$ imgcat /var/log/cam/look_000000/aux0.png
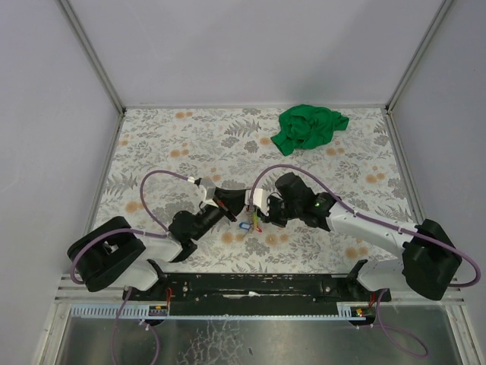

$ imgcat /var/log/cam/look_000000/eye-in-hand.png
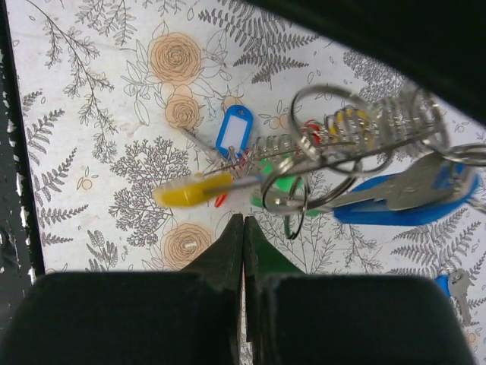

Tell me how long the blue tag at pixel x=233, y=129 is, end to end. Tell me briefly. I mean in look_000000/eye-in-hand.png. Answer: End to end, the blue tag at pixel x=233, y=129 spans about 4.3 centimetres.
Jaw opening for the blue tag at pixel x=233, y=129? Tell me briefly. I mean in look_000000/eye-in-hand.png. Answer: The physical width of the blue tag at pixel x=233, y=129 comes out to 2.3 centimetres.
